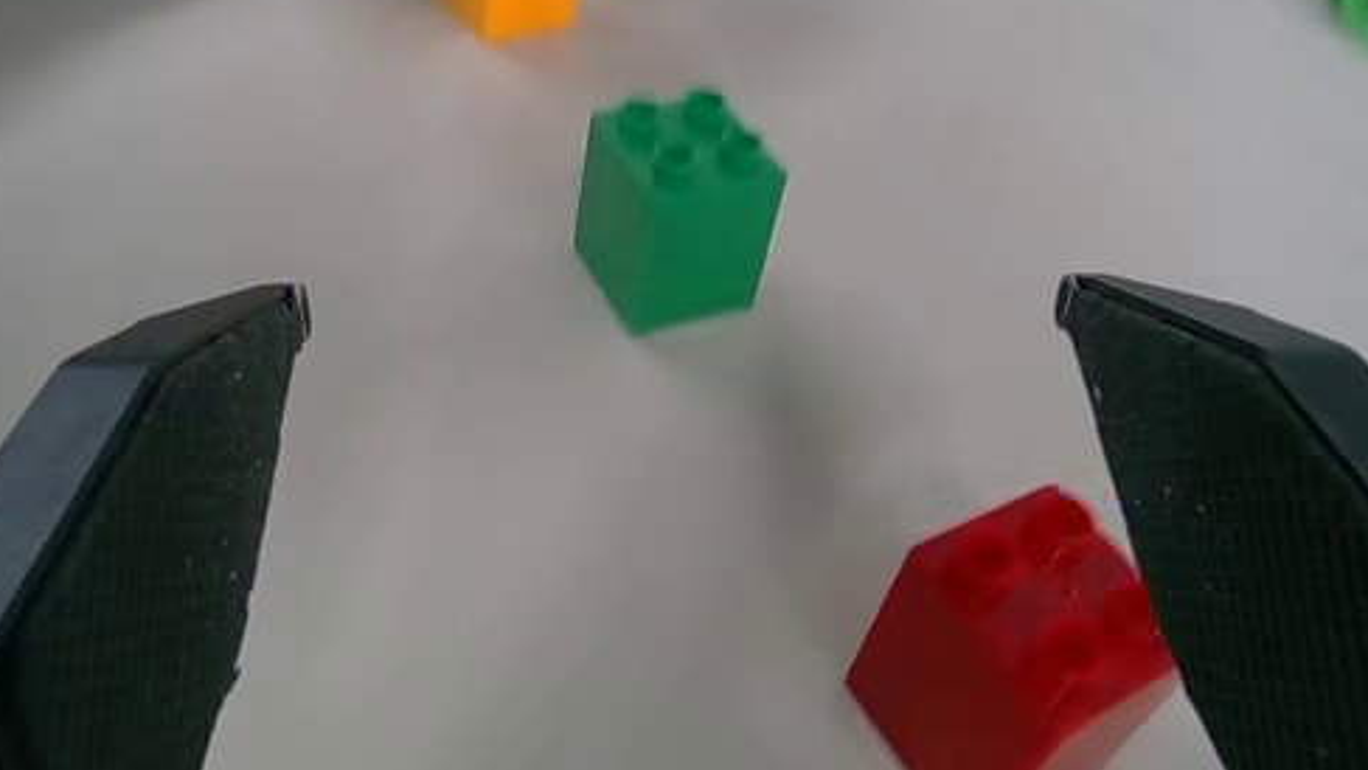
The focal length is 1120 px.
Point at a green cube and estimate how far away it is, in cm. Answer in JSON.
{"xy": [684, 186], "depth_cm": 21.7}
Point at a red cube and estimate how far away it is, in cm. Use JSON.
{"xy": [1012, 658], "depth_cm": 14.7}
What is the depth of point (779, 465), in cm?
21.4
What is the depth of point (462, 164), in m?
0.27
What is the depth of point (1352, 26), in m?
0.42
